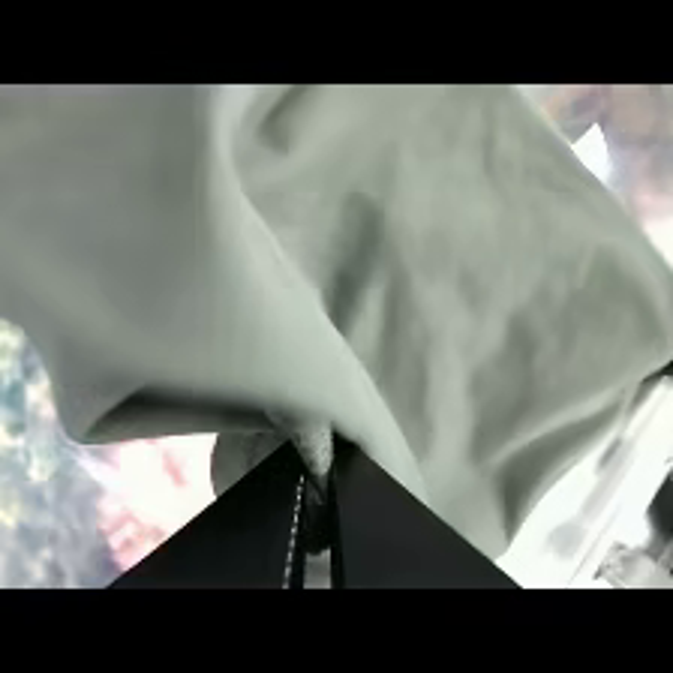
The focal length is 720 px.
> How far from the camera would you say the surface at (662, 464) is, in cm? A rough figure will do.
60 cm
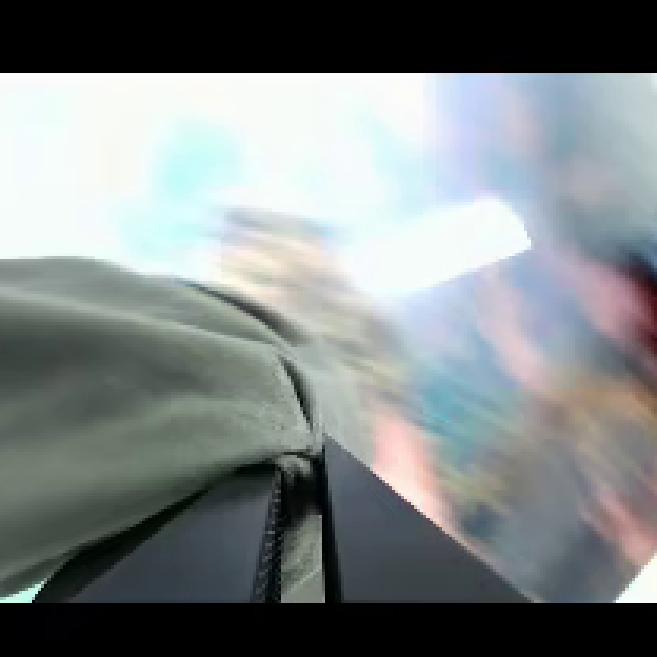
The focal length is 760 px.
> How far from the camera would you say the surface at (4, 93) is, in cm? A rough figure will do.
48 cm
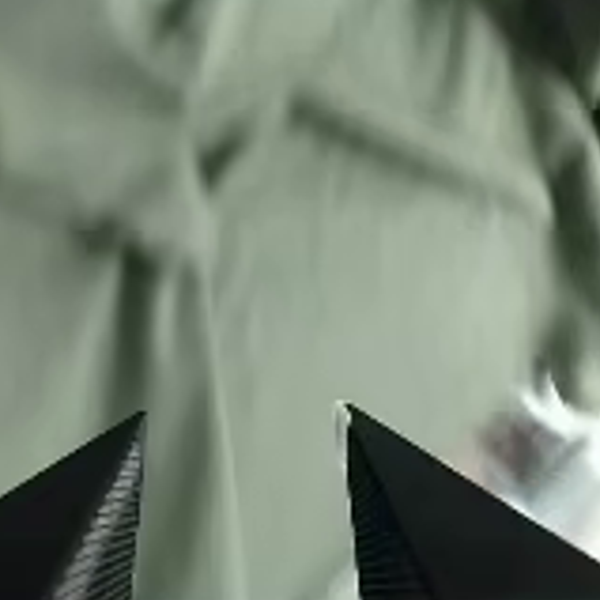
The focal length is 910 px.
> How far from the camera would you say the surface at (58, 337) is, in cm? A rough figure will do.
28 cm
